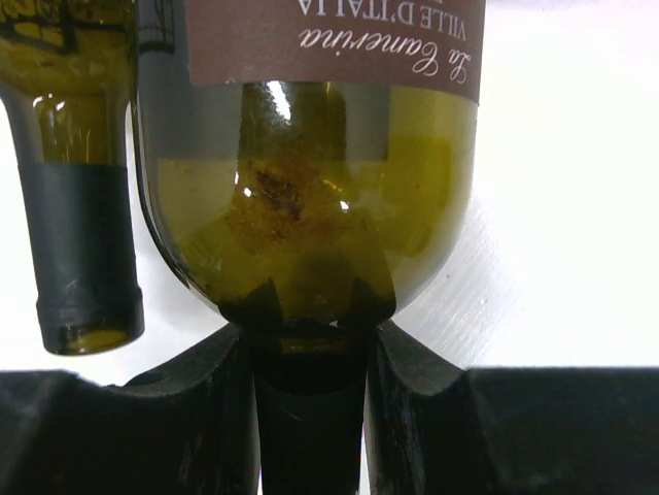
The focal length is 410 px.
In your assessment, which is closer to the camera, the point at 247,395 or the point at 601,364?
the point at 247,395

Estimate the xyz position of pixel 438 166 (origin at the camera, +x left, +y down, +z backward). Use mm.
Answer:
(-21, -17, -81)

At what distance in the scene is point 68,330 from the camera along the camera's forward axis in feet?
0.403

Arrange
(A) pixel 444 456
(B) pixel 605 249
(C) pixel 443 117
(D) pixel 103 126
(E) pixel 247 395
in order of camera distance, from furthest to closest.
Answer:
(B) pixel 605 249 > (D) pixel 103 126 > (E) pixel 247 395 > (C) pixel 443 117 > (A) pixel 444 456

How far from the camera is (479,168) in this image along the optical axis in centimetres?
14.7

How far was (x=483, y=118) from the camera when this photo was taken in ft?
0.472

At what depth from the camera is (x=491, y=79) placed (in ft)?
0.464

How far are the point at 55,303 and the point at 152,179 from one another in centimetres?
6.8

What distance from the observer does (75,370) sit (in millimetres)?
201

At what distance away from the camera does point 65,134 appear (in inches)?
4.49

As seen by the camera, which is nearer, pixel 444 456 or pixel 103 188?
pixel 444 456

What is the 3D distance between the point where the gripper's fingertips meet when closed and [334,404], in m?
0.055

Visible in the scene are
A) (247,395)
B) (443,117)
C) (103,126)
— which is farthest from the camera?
(103,126)

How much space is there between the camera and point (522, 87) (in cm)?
14.0

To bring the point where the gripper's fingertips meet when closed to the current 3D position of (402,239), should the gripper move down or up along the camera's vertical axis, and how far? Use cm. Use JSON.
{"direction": "up", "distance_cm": 2.2}

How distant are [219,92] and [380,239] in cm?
4.0

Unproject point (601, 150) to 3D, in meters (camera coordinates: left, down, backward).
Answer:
(-0.093, -0.034, -0.138)

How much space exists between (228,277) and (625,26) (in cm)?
14.9

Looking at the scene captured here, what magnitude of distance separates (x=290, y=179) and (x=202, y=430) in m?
0.044

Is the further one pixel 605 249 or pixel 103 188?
pixel 605 249

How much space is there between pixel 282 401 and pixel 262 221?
47mm

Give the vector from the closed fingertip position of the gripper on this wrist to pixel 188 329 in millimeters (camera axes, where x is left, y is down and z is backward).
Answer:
(59, 17, -35)

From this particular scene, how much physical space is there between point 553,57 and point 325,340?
0.408 feet

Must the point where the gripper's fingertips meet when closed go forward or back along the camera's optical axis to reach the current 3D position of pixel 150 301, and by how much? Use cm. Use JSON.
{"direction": "forward", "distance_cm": 3.6}

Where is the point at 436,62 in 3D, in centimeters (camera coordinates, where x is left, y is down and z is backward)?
(-1.9, -3.5, -7.5)

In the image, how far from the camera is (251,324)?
8.7 centimetres

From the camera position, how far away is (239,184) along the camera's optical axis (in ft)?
0.243
